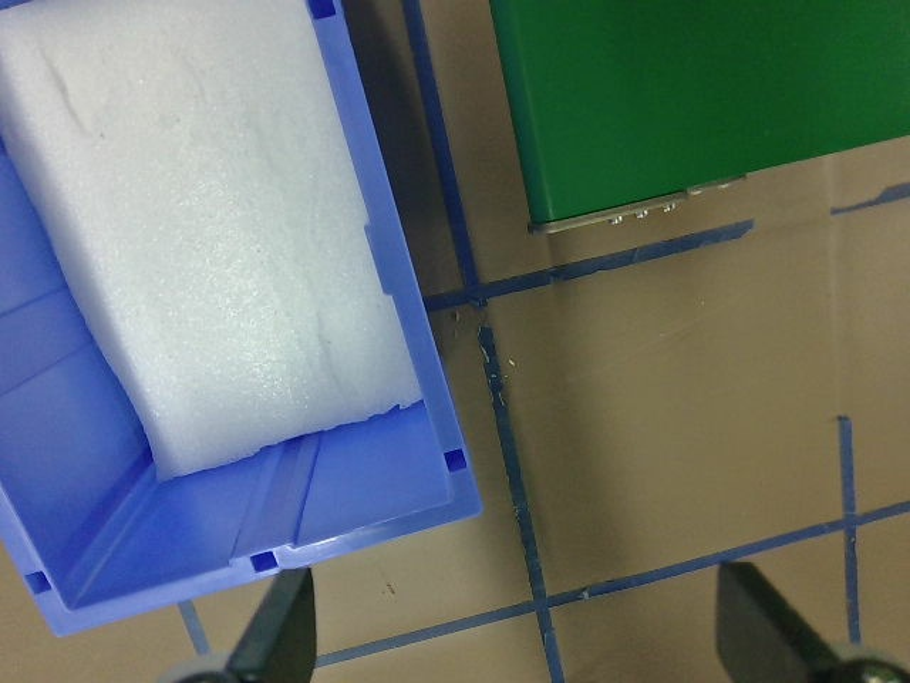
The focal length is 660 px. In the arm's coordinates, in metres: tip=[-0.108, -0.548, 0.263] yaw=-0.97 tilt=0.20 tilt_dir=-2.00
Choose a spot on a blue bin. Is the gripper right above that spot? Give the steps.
Blue bin: pixel (108, 544)
Spot straight below the gripper: (457, 396)
Error right in the picture ≈ -0.173 m
Error up in the picture ≈ -0.085 m
Picture right, in the arm's axes = (cos(yaw), sin(yaw)) = (cos(-0.97), sin(-0.97)) = (0.565, -0.825)
Picture up, in the arm's axes = (-sin(yaw), cos(yaw)) = (0.825, 0.565)
Move = error right * picture right + error up * picture up = -0.173 * (0.565, -0.825) + (-0.085) * (0.825, 0.565) = (-0.168, 0.095) m
Target = tip + move = (-0.108, -0.548) + (-0.168, 0.095) = (-0.276, -0.453) m
Distance to move = sqrt((-0.168)^2 + 0.095^2) = 0.193 m
Lined up (within 0.02 m)? 0.193 >= 0.02, so no
